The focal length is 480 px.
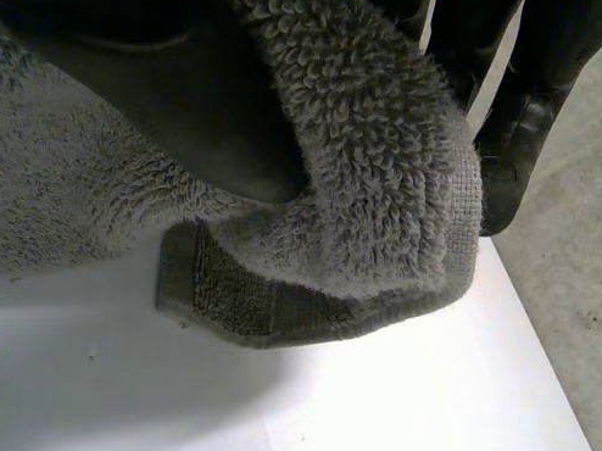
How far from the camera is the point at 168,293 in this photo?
0.22 metres

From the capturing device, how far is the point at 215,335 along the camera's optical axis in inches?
9.10

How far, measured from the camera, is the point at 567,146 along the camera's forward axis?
0.65 m

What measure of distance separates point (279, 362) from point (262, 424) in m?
0.04

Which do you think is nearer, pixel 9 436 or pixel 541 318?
pixel 9 436

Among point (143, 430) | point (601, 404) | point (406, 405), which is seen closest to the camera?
point (143, 430)

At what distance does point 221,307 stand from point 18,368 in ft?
0.29

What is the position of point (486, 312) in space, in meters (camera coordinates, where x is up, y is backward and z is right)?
(-0.101, -0.543, 0.216)

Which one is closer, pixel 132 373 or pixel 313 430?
pixel 132 373

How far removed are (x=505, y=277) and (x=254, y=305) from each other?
1.746ft

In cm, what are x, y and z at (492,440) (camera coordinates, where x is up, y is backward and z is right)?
(-18.5, -39.7, 16.5)

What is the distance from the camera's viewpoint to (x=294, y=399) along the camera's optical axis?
9.85 inches

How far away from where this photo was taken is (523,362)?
1.821ft

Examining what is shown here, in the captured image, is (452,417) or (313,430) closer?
(313,430)

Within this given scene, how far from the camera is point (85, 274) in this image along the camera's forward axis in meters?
0.20

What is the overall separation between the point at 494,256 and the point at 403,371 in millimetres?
391

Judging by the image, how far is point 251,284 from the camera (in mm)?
235

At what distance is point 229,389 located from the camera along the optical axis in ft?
0.73

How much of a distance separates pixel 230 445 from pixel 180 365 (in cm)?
4.1

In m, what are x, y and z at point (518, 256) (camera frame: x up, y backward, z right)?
(-0.045, -0.676, 0.316)

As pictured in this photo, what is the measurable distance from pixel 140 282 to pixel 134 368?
3.9 centimetres

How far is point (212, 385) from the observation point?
0.22 m

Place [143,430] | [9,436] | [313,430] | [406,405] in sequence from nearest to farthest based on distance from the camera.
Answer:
[9,436], [143,430], [313,430], [406,405]
